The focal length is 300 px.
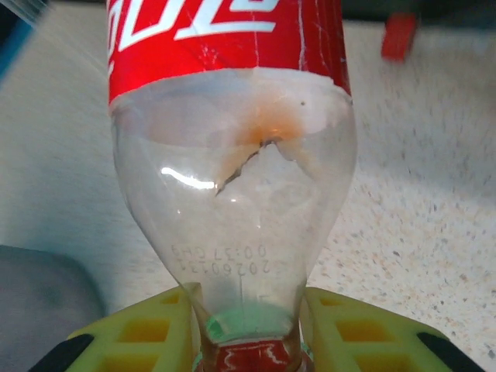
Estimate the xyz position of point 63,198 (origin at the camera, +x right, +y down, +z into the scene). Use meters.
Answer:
(-0.212, 0.010, 0.342)

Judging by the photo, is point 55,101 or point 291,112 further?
point 55,101

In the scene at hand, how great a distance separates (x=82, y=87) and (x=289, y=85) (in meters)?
0.414

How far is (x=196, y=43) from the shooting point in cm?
6.5

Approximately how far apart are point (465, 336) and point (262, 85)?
19.9 cm

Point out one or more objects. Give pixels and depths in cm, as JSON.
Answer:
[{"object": "red-label bottle", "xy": [232, 178], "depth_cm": 7.0}]

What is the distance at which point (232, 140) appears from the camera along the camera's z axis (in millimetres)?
70

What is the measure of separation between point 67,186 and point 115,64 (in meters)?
0.323

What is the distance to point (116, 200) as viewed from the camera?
0.312 metres

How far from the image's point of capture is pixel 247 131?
0.230 ft

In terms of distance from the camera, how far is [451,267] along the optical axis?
19.1 centimetres

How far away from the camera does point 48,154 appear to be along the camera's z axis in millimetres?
377

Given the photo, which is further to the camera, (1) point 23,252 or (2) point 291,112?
(1) point 23,252

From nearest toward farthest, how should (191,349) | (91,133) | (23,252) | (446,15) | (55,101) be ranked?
(191,349)
(446,15)
(23,252)
(91,133)
(55,101)

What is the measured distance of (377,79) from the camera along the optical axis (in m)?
0.249

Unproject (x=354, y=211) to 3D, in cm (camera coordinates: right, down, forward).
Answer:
(7.7, 1.7, 22.3)

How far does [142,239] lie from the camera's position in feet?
0.932
